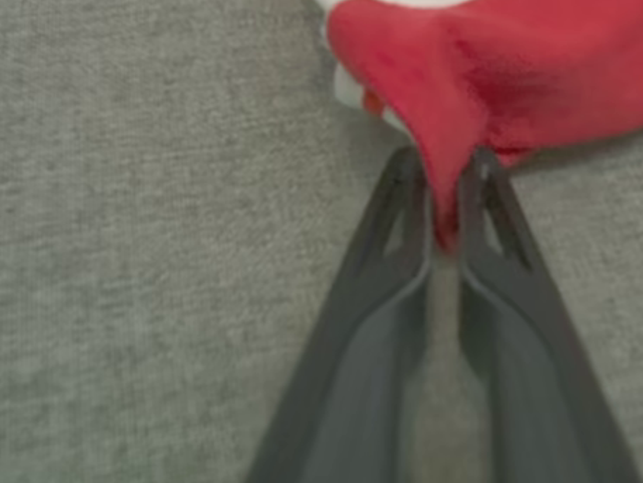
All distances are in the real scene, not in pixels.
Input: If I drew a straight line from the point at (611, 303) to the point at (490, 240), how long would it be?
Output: Approx. 2.5 cm
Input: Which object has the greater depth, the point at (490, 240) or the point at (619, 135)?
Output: The point at (619, 135)
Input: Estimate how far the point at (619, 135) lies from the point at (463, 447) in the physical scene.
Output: Approx. 5.8 cm
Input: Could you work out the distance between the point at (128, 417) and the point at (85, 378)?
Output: Approx. 0.8 cm
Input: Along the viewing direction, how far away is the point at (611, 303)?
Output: Approx. 9.9 cm
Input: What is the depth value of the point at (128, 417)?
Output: Approx. 9.6 cm
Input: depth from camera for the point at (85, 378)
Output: Approx. 9.8 cm
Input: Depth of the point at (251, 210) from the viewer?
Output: Approx. 10.7 cm
